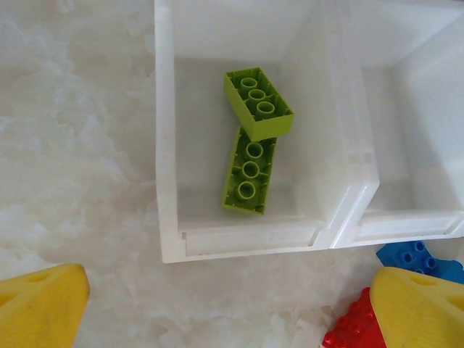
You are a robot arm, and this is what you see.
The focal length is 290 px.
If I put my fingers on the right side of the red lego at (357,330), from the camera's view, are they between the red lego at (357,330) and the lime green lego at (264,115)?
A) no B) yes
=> A
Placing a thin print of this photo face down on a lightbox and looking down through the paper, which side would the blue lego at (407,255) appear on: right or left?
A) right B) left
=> B
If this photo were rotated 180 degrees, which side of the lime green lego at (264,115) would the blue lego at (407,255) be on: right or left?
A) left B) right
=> A
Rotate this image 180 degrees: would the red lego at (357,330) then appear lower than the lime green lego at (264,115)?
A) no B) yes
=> A
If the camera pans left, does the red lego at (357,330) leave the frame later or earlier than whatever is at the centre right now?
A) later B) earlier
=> B
